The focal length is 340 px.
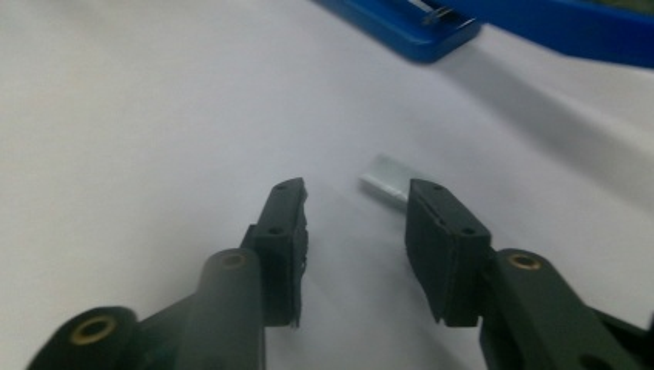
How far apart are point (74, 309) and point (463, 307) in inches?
4.49

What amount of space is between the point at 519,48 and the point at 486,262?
14.1 cm

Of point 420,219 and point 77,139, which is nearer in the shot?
point 420,219

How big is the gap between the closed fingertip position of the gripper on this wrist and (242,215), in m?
0.039

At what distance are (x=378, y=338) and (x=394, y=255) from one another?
26 millimetres

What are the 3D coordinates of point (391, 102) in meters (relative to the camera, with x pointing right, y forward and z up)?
(0.028, 0.144, 0.035)

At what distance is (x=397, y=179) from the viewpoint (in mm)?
125

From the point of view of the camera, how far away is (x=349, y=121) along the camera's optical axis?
0.460 feet

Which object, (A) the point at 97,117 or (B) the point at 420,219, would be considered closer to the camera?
(B) the point at 420,219

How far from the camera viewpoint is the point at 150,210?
0.397 feet

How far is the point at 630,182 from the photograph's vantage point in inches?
4.78

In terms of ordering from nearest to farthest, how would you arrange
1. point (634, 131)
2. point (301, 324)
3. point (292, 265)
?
point (292, 265) → point (301, 324) → point (634, 131)

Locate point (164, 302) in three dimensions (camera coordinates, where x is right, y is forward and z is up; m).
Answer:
(-0.051, 0.104, -0.037)

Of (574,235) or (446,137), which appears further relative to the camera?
(446,137)

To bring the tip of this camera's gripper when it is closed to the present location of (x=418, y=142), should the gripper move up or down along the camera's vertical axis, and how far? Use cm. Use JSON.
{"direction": "up", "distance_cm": 2.3}

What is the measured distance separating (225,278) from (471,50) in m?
0.155

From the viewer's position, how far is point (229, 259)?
0.069 metres

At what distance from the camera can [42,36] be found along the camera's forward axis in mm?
175

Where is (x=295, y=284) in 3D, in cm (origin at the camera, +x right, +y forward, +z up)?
(-0.7, 7.3, -2.2)

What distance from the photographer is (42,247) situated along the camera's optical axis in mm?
115

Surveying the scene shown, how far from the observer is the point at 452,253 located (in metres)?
0.064

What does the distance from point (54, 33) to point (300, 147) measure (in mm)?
154

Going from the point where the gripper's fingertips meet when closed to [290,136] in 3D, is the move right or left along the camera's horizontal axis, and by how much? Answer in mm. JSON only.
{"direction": "left", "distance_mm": 23}

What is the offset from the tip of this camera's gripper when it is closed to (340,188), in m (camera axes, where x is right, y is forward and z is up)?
(-0.004, 0.011, 0.005)

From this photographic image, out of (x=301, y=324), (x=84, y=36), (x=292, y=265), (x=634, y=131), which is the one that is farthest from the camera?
(x=84, y=36)

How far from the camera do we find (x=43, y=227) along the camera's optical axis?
0.119 metres
